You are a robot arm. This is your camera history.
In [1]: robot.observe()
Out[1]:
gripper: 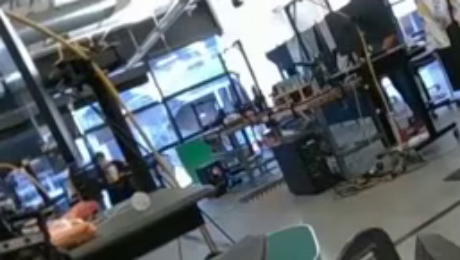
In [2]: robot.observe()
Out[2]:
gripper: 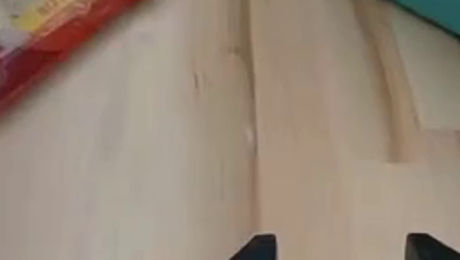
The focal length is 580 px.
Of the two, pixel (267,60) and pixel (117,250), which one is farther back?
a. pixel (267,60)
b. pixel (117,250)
a
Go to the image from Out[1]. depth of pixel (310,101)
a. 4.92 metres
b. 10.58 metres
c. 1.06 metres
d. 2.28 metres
a
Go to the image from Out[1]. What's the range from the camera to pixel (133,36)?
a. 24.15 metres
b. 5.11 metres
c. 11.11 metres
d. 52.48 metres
b
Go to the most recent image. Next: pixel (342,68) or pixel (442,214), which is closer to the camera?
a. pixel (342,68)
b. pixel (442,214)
b
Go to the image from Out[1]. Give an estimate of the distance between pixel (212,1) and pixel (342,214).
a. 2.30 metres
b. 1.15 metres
a
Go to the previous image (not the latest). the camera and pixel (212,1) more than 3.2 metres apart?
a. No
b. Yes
b
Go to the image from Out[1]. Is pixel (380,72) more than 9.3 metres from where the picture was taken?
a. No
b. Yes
a
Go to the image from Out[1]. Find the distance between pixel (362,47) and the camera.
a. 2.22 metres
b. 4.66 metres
b
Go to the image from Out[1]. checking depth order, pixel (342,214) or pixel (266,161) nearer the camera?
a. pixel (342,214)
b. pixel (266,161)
a
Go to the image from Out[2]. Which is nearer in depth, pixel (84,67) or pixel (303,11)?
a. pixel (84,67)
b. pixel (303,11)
a
